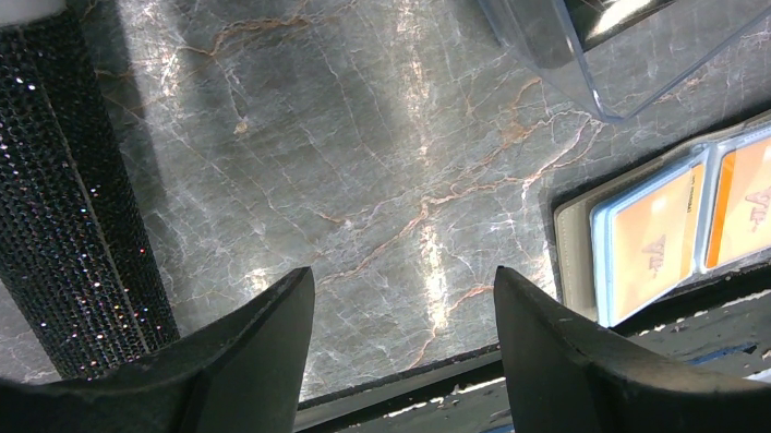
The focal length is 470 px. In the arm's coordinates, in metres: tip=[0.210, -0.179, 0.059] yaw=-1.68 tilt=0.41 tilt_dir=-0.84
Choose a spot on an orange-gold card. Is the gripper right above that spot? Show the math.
Orange-gold card: at (770, 168)
Going straight down, the gripper lands at: (367, 195)
Offset right in the image ≈ 0.203 m
Offset up in the image ≈ -0.009 m (measured in the arm's xy plane; from this camera angle, the point appears above the landing spot)
Image right, in the arm's axes = (cos(yaw), sin(yaw)) = (cos(-1.68), sin(-1.68)) = (-0.109, -0.994)
Image up, in the arm's axes = (-sin(yaw), cos(yaw)) = (0.994, -0.109)
Move = offset right × image right + offset up × image up = 0.203 × (-0.109, -0.994) + (-0.009) × (0.994, -0.109) = (-0.031, -0.201) m
Target = tip + move = (0.210, -0.179) + (-0.031, -0.201) = (0.179, -0.380) m
Length of the move = √((-0.031)² + (-0.201)²) = 0.203 m
Lined up (within 0.02 m)? 0.203 ≥ 0.02, so no
